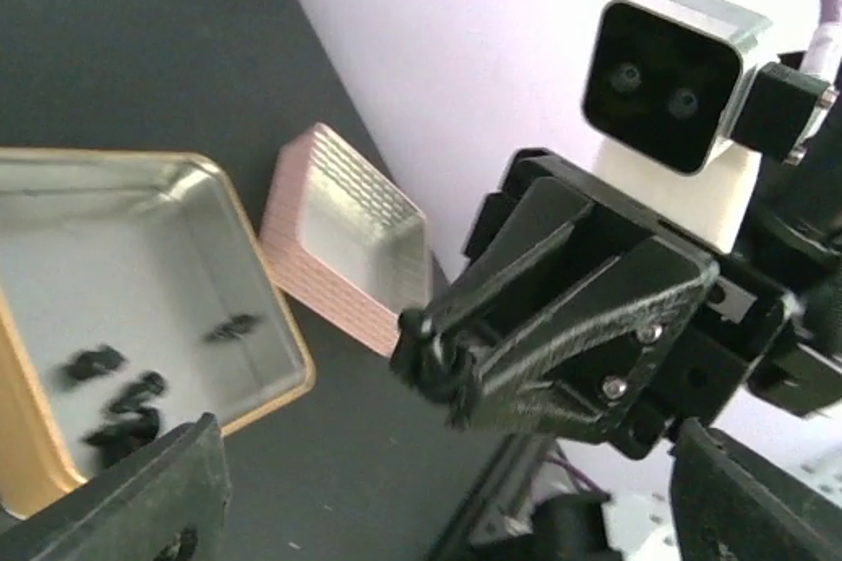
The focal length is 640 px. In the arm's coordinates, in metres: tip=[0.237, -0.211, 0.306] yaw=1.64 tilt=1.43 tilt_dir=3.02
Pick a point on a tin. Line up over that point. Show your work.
Tin: at (274, 333)
Where the gripper would land: below the picture
Error right in the picture ≈ 0.122 m
Error up in the picture ≈ 0.252 m
Picture right, in the arm's axes = (cos(yaw), sin(yaw)) = (cos(1.64), sin(1.64)) = (-0.069, 0.998)
Picture up, in the arm's axes = (-sin(yaw), cos(yaw)) = (-0.998, -0.069)
Move = error right · picture right + error up · picture up = 0.122 · (-0.069, 0.998) + 0.252 · (-0.998, -0.069) = (-0.260, 0.104) m
Target = tip + move = (0.237, -0.211) + (-0.260, 0.104) = (-0.023, -0.107) m
Distance to move = √((-0.260)² + 0.104²) = 0.280 m
Lined up to begin with (within 0.02 m)? 0.280 ≥ 0.02, so no
